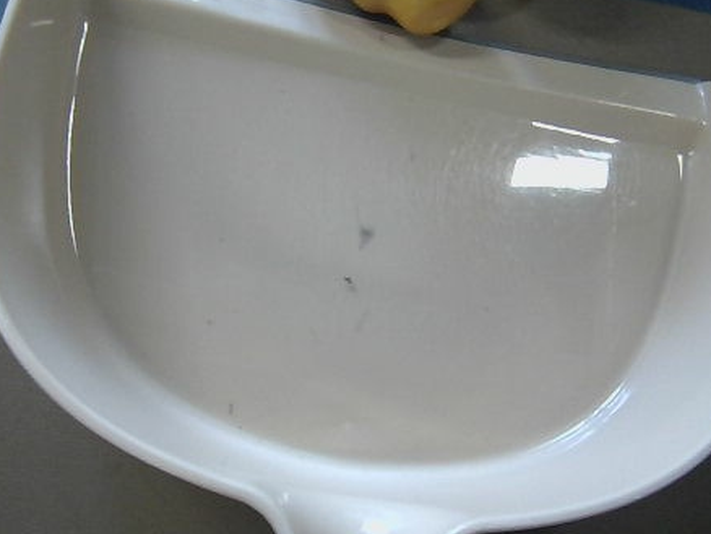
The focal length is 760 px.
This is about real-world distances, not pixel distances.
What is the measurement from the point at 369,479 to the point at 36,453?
3.68 inches

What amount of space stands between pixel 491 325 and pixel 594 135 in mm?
80

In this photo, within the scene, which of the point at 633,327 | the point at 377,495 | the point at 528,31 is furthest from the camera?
the point at 528,31

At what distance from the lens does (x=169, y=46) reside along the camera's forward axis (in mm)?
251

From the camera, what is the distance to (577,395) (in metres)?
0.24

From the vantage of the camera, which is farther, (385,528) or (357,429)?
(357,429)

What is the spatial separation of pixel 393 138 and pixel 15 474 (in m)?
0.15

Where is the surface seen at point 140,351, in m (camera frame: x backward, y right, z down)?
(-0.222, -0.063, 0.025)

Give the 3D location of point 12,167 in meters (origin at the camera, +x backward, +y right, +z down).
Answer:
(-0.220, -0.098, -0.028)

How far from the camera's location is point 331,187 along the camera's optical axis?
245mm

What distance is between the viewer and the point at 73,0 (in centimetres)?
24.5

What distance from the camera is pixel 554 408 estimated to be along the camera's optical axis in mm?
233

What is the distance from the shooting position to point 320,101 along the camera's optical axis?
0.25 meters

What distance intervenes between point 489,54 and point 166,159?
117 mm

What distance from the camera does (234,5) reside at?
0.842ft

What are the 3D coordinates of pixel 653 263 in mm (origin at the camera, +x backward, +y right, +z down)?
(-252, 100, -1)

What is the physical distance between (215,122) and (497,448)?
0.446ft

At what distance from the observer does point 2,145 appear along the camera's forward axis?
0.22 metres

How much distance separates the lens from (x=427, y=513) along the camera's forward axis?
0.575ft

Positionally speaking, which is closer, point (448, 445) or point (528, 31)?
point (448, 445)

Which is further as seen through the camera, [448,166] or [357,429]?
[448,166]

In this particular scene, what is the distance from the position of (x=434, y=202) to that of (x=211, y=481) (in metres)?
0.12

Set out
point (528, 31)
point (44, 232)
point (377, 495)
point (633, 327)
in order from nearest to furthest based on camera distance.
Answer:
point (377, 495)
point (44, 232)
point (633, 327)
point (528, 31)
